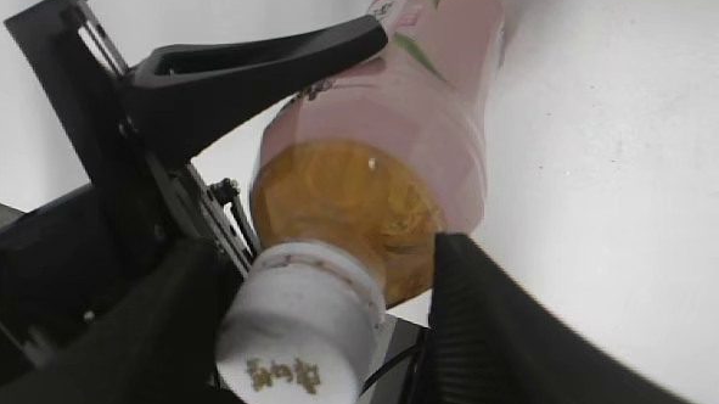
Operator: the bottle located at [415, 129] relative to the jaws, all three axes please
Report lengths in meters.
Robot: 0.023 m to the right, 0.018 m up, 0.036 m forward.
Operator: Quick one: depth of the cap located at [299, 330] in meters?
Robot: 0.106 m.
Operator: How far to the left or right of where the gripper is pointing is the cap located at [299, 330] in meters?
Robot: 0.005 m to the left.
